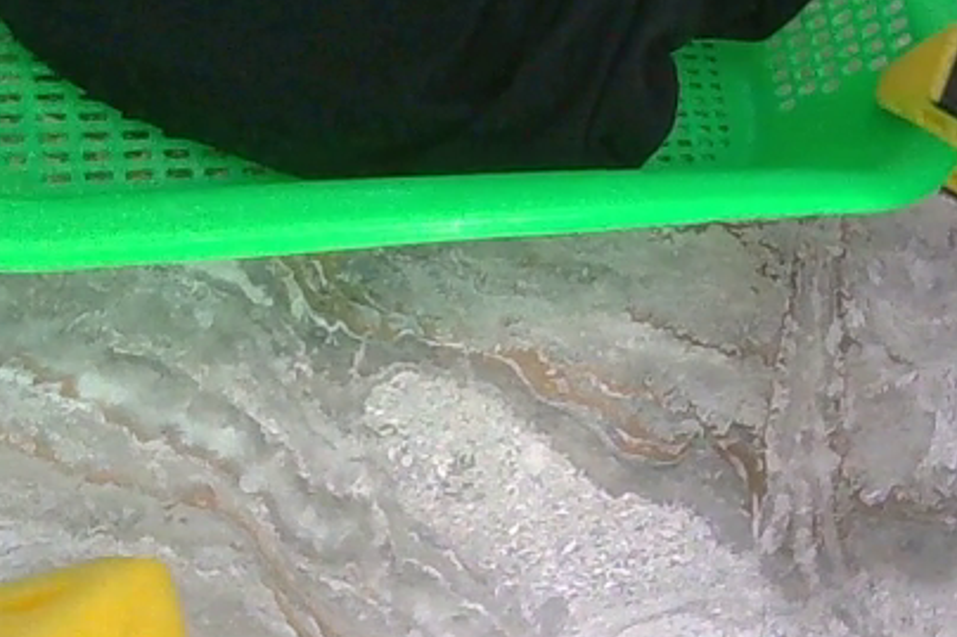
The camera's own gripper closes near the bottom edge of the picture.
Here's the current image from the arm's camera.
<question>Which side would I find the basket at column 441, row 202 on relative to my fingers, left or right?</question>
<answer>left</answer>
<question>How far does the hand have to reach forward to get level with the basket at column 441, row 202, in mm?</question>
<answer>156</answer>
